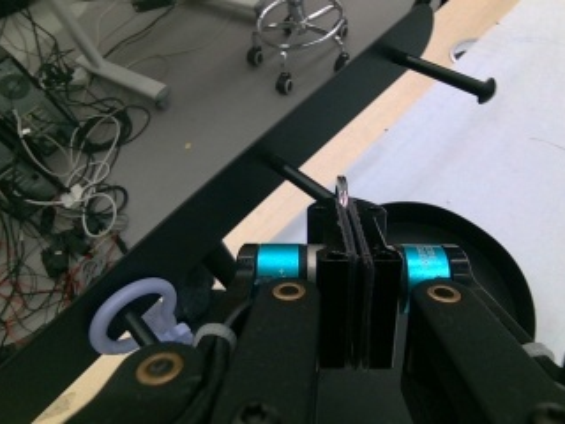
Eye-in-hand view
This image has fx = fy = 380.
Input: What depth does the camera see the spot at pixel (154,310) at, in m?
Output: 0.123
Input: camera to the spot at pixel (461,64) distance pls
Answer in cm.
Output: 39.3
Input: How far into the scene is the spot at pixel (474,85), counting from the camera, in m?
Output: 0.126
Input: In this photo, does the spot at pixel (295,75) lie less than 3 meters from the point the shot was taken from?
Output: yes
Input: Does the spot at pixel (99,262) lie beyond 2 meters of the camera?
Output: no
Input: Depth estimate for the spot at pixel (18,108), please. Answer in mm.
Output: 1263
